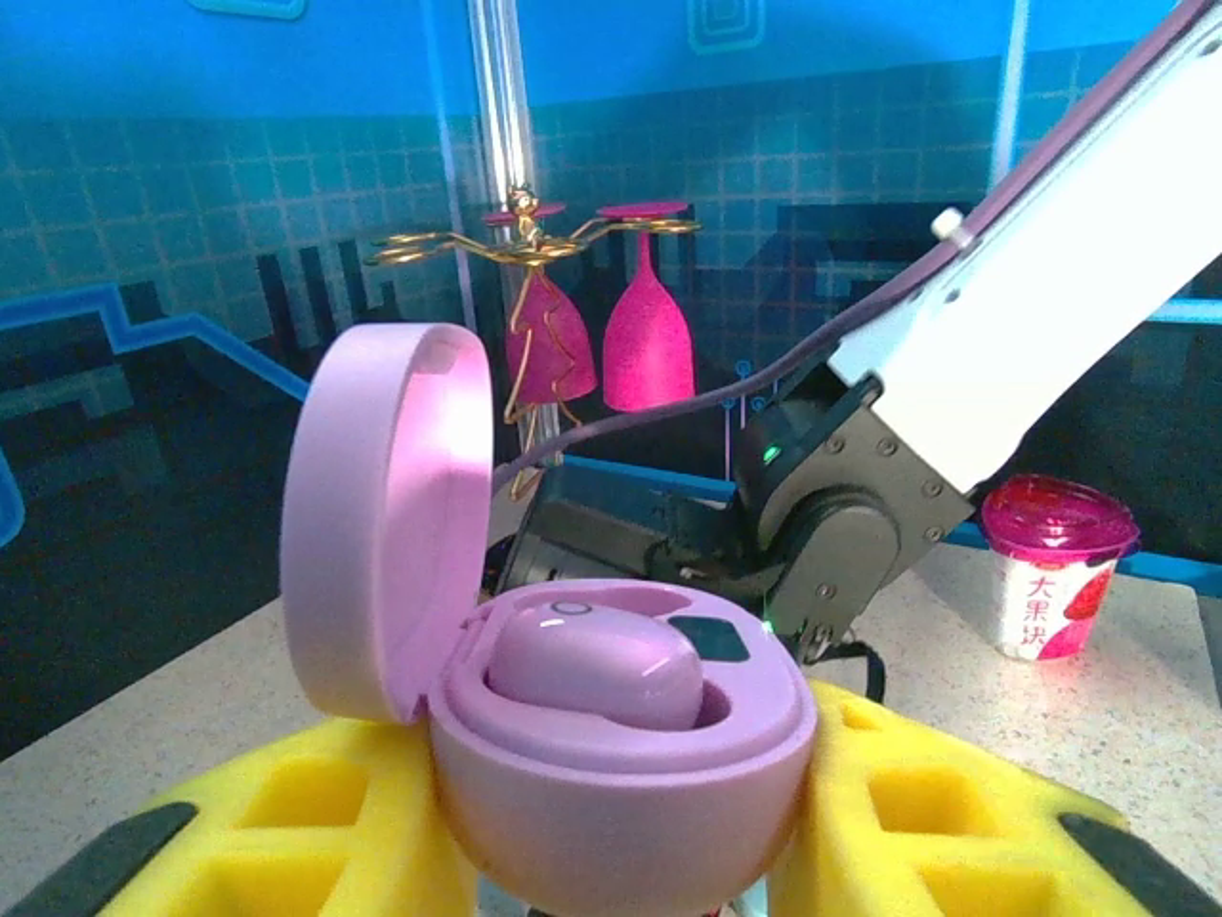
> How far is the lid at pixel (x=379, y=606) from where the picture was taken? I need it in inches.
3 inches.
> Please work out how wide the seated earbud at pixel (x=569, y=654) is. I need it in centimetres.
1 centimetre.
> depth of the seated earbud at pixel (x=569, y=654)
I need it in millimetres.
75 millimetres.
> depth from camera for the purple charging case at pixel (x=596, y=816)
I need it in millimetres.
65 millimetres.
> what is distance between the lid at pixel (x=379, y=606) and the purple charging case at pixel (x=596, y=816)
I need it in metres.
0.03 metres.
